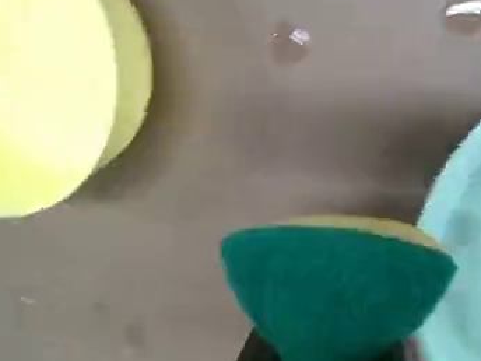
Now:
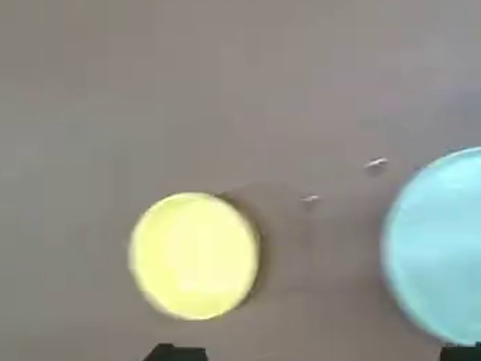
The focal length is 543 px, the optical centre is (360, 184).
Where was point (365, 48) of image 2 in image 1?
out of view
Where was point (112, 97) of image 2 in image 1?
out of view
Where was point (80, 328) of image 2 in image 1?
out of view
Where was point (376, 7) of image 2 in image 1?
out of view
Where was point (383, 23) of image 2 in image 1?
out of view
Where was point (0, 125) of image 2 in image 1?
out of view
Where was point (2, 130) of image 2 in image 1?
out of view
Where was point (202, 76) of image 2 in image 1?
out of view
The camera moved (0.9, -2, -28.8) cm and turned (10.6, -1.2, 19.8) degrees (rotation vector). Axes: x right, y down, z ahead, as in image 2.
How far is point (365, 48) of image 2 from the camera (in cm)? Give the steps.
Match in image 1: out of view, so can't triangulate
Depth ≈ 49.7 cm
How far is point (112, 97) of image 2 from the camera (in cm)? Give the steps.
Match in image 1: out of view, so can't triangulate
Depth ≈ 53.9 cm
